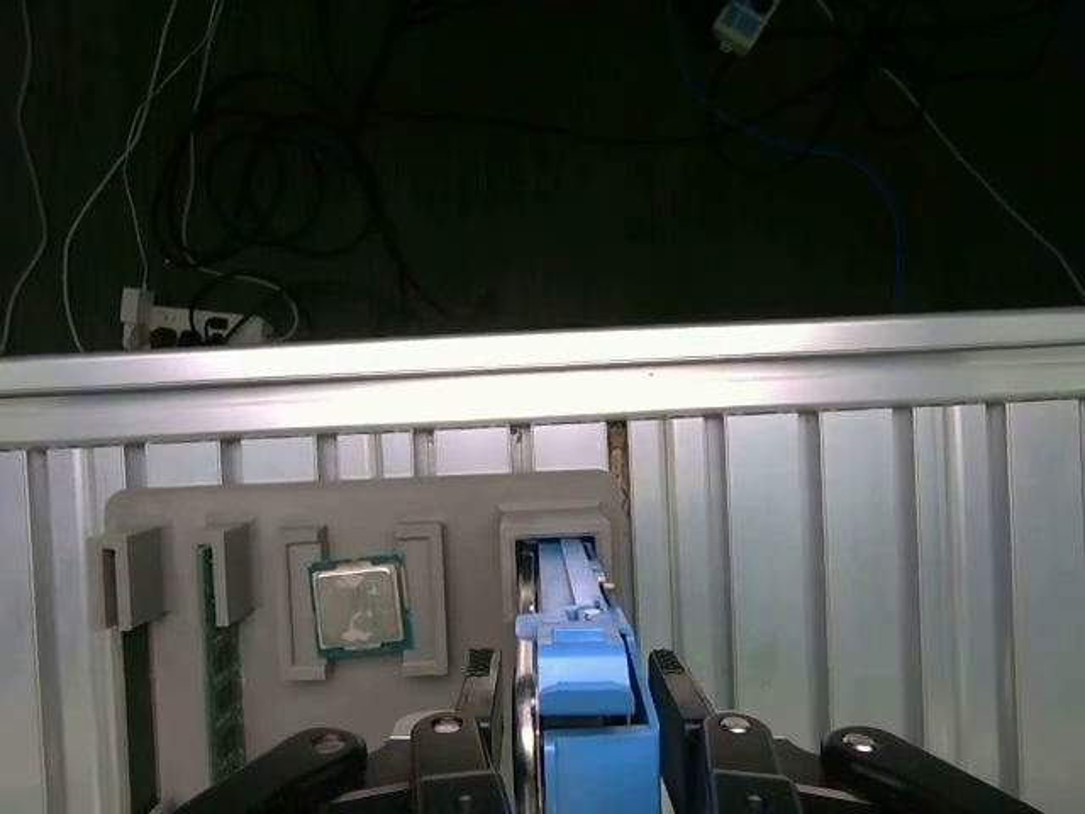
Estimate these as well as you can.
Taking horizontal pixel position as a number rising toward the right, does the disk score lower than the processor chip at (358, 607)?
no
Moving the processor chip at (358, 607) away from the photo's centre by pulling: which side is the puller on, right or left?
left
